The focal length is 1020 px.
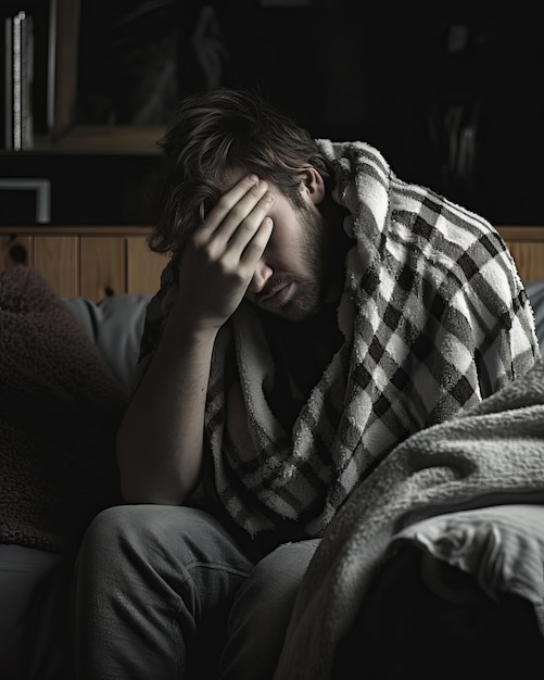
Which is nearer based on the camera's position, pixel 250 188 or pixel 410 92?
pixel 250 188

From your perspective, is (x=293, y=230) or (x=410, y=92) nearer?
(x=293, y=230)

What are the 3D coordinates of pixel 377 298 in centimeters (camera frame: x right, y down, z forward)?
(13, -5, 130)

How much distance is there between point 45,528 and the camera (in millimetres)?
1396

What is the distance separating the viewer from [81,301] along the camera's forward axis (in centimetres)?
183

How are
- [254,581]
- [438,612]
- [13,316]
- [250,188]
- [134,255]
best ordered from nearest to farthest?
[438,612] < [254,581] < [250,188] < [13,316] < [134,255]

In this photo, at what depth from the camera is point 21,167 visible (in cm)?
262

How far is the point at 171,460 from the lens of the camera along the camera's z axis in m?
1.32

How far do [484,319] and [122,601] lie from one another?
56cm

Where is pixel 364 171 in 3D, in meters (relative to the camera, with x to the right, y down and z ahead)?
(0.12, -0.23, 1.36)

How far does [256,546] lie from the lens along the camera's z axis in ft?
4.33

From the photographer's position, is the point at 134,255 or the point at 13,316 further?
the point at 134,255

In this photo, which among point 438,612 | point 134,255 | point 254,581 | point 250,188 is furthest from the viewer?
point 134,255

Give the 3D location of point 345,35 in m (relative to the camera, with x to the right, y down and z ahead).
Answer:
(0.19, -0.79, 2.66)

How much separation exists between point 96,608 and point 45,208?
1.69 metres

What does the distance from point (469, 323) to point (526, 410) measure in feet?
1.52

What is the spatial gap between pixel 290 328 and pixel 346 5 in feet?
4.94

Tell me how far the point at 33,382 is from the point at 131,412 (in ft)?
0.73

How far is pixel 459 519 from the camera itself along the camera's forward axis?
0.70 m

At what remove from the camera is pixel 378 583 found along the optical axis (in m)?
0.72

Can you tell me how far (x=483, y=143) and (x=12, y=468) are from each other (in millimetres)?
1650

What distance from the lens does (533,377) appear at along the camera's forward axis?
2.84ft

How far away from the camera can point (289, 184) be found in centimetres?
134
